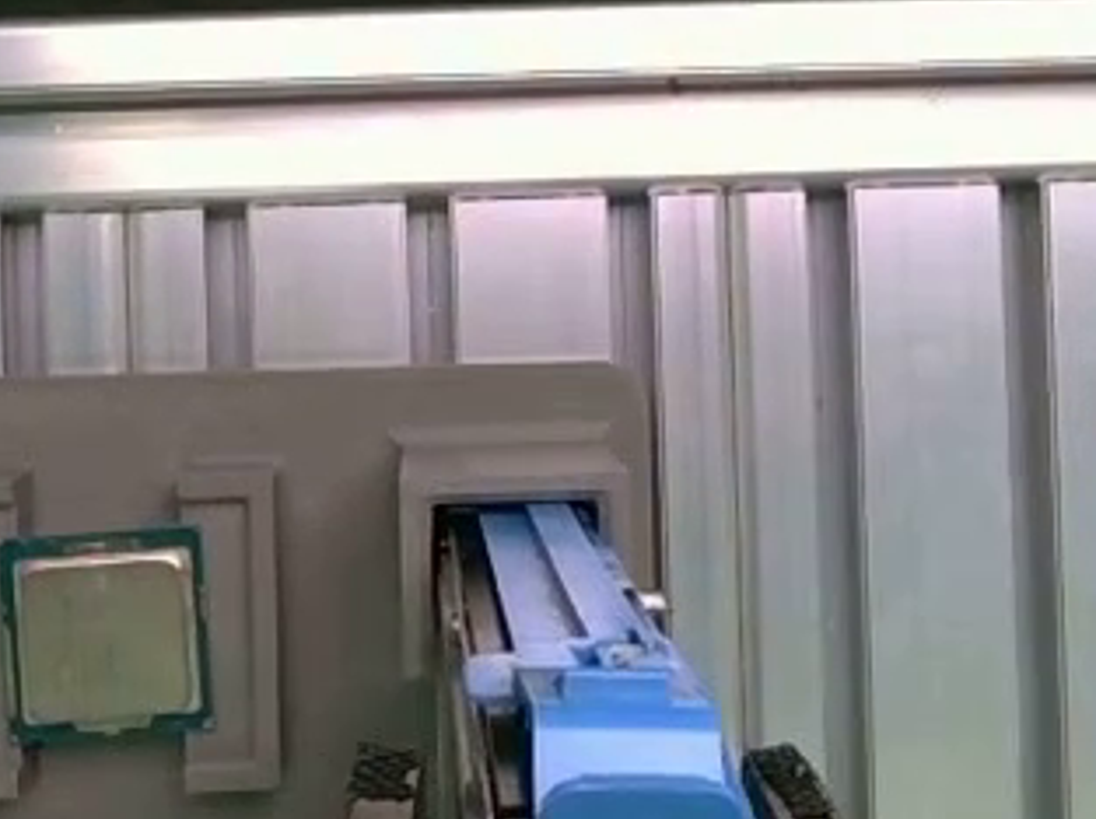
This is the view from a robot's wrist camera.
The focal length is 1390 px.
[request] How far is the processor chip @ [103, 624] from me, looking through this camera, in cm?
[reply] approximately 24.7cm
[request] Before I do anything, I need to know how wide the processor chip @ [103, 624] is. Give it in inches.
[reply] approximately 1.4in
